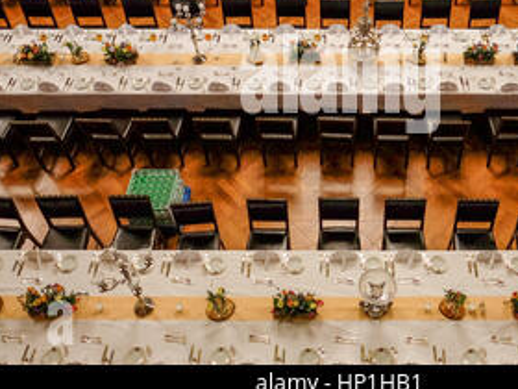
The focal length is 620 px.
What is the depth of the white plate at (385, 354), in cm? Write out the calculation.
Edge pixels: (370, 356), (396, 356)
Real size ≈ 19.6 cm
Size in pixels = 396 - 370 = 26 px
Distance = focal length * real size / size in pixels = 620 * 19.6 / 26 = 467.4 cm
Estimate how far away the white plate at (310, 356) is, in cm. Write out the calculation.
Edge pixels: (298, 358), (323, 358)
Real size ≈ 18.7 cm
Size in pixels = 323 - 298 = 25 px
Distance = focal length * real size / size in pixels = 620 * 18.7 / 25 = 463.8 cm
